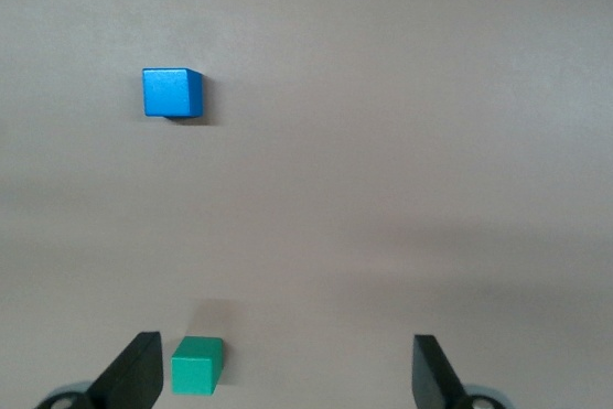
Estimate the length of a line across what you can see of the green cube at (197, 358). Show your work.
Actual span ~ 6.8 cm
Edges: (197, 336), (197, 395)
Span in pixels = 395 - 336 = 59 px
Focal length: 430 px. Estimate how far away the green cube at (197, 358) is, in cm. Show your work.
Distance from the camera = focal length * actual span / span in pixels = 430 * 6.8 / 59 = 49.6 cm
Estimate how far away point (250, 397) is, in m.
0.564
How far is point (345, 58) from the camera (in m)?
0.491
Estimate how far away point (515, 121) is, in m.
0.502
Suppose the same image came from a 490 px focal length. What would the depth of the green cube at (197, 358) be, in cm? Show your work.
Distance from the camera = focal length * actual span / span in pixels = 490 * 6.8 / 59 = 56.5 cm
